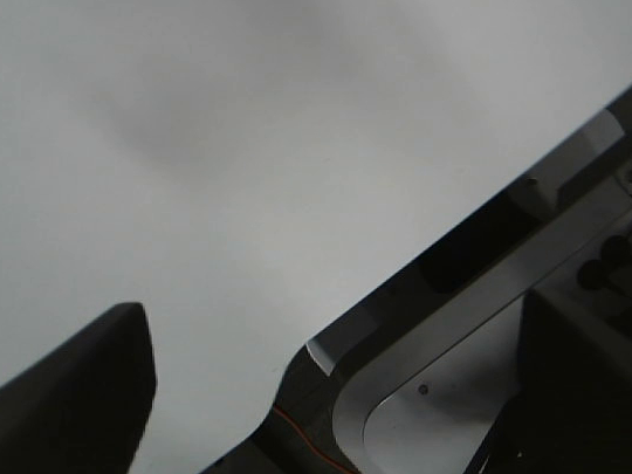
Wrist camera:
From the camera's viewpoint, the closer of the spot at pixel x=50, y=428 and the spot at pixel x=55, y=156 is the spot at pixel x=50, y=428.
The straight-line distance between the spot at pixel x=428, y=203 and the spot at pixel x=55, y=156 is 17.6 cm.
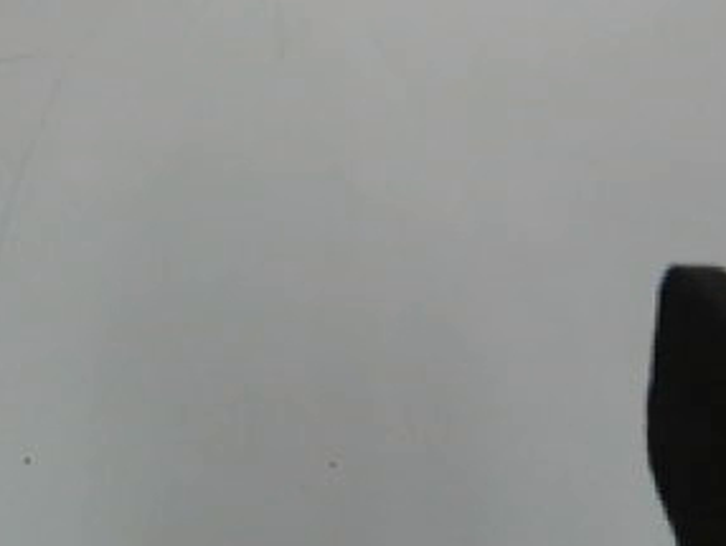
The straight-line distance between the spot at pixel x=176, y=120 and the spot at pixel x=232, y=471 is 10.6 cm.
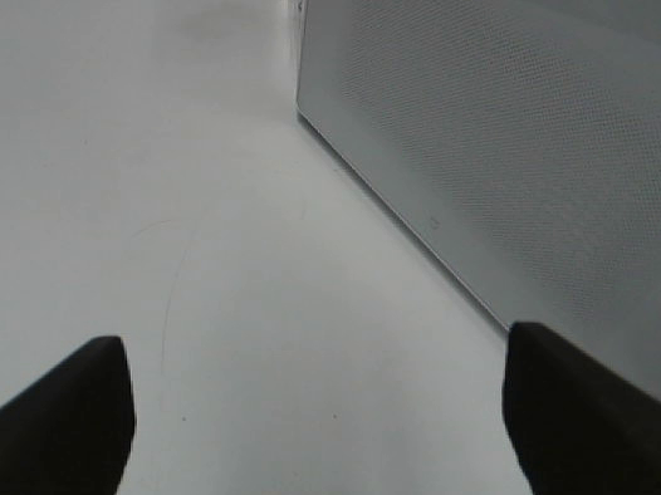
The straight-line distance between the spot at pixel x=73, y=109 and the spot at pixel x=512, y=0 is 37.6 cm.
